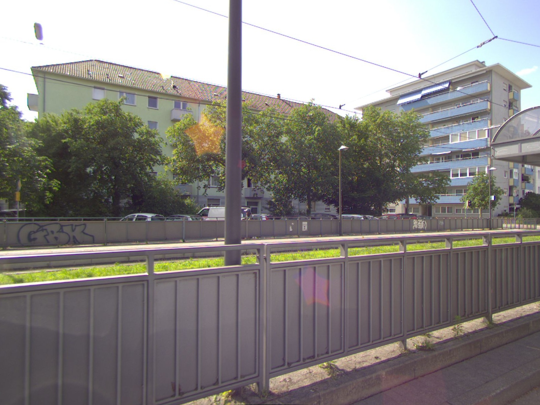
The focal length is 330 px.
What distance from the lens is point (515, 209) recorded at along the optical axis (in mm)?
48901

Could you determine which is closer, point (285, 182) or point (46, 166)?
point (46, 166)

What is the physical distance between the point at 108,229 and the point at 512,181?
61.7m

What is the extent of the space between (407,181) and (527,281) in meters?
29.7

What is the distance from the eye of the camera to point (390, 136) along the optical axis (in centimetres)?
3425

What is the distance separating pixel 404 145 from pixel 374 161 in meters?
3.52

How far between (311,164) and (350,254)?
20.2 meters

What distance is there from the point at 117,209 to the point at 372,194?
23931 mm

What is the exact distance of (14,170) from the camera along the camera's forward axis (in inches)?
664

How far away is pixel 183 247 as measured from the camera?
433 inches

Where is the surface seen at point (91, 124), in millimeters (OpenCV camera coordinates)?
(-12809, -5430, 24022)

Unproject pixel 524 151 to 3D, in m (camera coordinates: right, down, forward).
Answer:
(4.76, -0.92, 6.20)

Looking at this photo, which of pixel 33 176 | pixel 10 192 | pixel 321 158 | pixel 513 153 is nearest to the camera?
pixel 513 153

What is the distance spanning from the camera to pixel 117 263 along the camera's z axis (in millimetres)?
8894

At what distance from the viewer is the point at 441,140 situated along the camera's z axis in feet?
184

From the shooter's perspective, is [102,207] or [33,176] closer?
[33,176]

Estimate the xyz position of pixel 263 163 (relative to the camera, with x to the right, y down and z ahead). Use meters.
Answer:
(-0.56, -3.10, 27.73)

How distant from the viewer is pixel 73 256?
30.7ft

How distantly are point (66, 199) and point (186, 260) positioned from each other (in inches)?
731

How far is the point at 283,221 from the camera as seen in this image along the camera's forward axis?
628 inches

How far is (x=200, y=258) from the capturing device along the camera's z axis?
992 centimetres

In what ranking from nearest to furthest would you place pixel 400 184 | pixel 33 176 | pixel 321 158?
pixel 33 176
pixel 321 158
pixel 400 184

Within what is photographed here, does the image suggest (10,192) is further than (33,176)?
No
